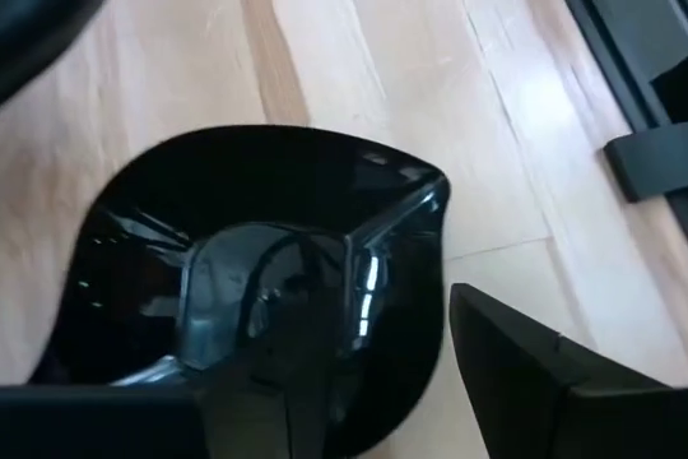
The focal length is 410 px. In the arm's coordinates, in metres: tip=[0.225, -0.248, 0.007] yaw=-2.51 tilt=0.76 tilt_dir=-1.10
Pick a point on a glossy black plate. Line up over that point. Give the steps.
Glossy black plate: pixel (153, 254)
Where the gripper would land: (384, 318)
Error right in the picture ~ -0.065 m
Error up in the picture ~ 0.013 m
Picture right, in the arm's axes = (cos(yaw), sin(yaw)) = (cos(-2.51), sin(-2.51)) = (-0.807, -0.590)
Picture up, in the arm's axes = (-sin(yaw), cos(yaw)) = (0.590, -0.807)
Move = error right * picture right + error up * picture up = -0.065 * (-0.807, -0.590) + 0.013 * (0.590, -0.807) = (0.060, 0.028) m
New position = tip + move = (0.225, -0.248) + (0.060, 0.028) = (0.285, -0.220) m
Length of the move = sqrt(0.060**2 + 0.028**2) = 0.066 m
Lined up already (within 0.02 m)? 0.066 >= 0.02, so no
